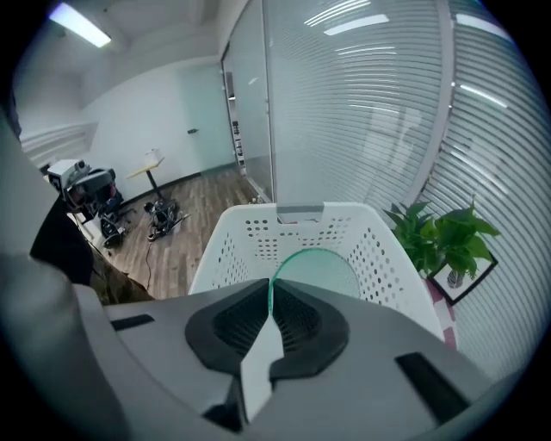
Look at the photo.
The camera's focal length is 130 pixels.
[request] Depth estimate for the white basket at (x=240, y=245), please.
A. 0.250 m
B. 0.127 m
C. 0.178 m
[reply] A.
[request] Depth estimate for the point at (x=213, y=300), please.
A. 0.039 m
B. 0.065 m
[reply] B.
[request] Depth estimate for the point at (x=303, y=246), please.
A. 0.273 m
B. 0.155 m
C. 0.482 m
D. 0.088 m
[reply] A.
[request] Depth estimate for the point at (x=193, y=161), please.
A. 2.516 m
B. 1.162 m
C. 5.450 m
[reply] A.
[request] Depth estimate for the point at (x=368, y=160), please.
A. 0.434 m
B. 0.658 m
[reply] A.
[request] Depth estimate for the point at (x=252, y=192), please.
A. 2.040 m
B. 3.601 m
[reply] A.
